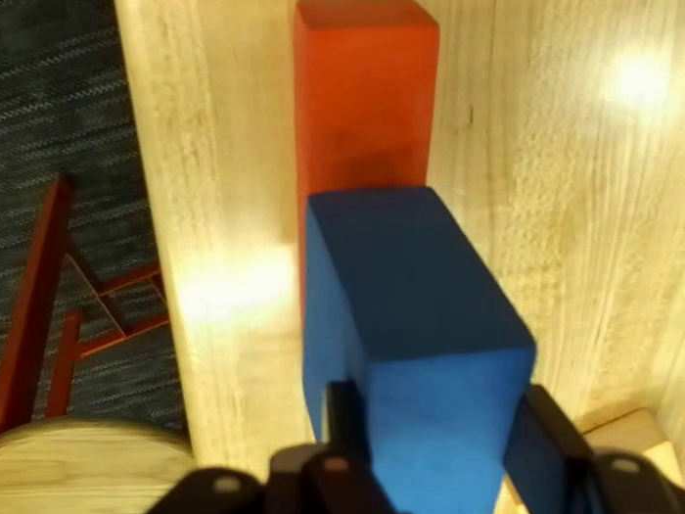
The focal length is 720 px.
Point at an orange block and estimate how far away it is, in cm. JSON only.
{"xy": [368, 40], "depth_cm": 19.4}
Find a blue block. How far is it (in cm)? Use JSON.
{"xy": [415, 329], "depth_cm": 15.0}
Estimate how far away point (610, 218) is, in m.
0.276
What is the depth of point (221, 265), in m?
0.281
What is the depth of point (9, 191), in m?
1.262
